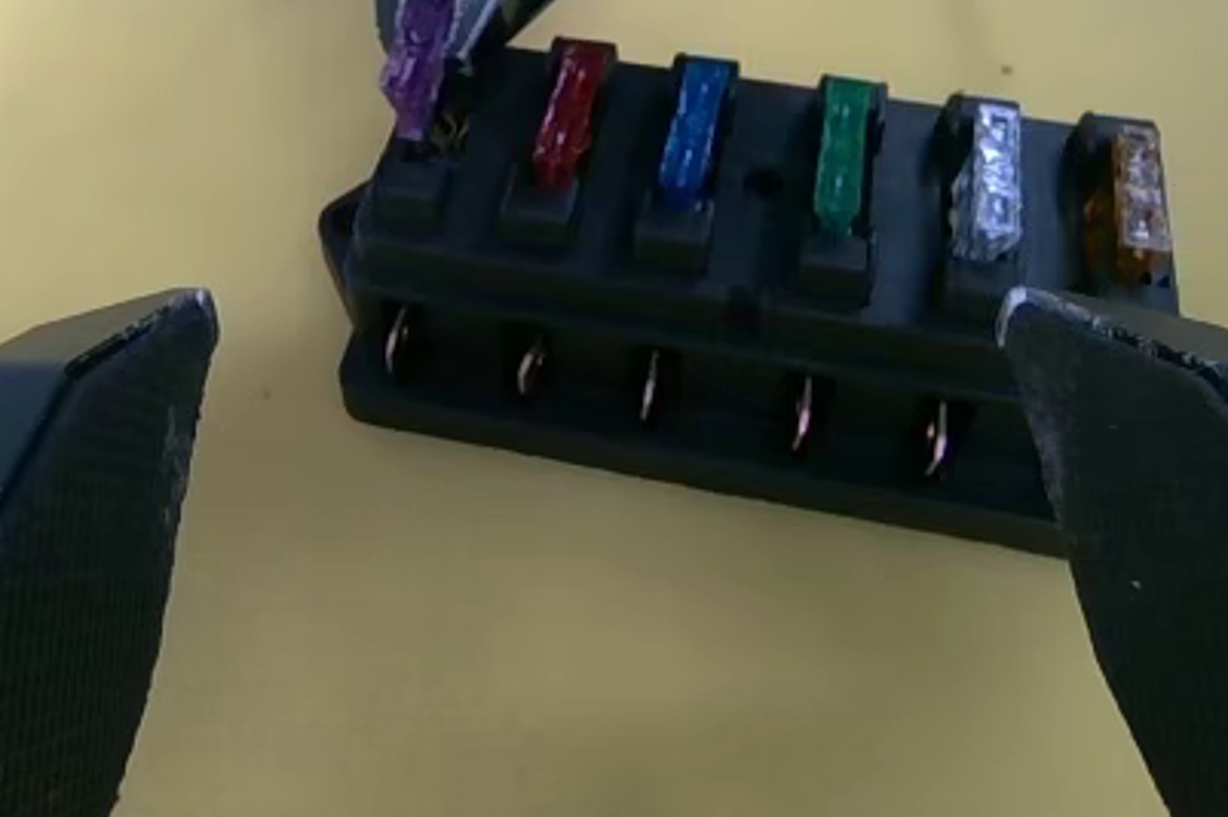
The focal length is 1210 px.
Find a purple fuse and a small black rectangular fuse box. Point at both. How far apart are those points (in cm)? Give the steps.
Purple fuse: at (414, 68), depth ≈ 12.8 cm
Small black rectangular fuse box: at (727, 283), depth ≈ 13.1 cm
Offset in the image plane ≈ 4.1 cm
Depth offset = 13.1 − 12.8 = 0.3 cm
Straight-line distance = √(offset in the image plane² + depth offset²) = √(4.1² + 0.3²) = 4.1 cm
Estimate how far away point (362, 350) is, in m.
0.149
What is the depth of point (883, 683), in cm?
13.0
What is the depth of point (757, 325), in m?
0.133
